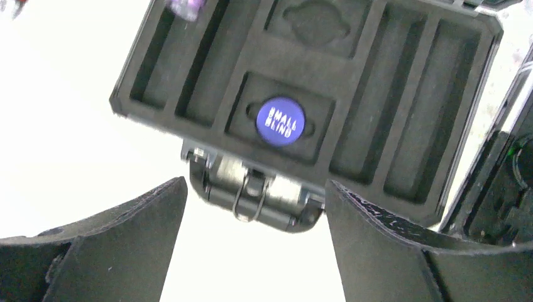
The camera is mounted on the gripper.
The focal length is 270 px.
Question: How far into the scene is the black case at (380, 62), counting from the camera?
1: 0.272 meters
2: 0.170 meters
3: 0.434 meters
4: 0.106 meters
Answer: 1: 0.272 meters

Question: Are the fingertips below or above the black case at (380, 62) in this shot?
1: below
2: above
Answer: 1: below

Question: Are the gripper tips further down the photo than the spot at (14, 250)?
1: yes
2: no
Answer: 2: no

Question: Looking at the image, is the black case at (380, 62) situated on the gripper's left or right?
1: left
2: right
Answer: 2: right

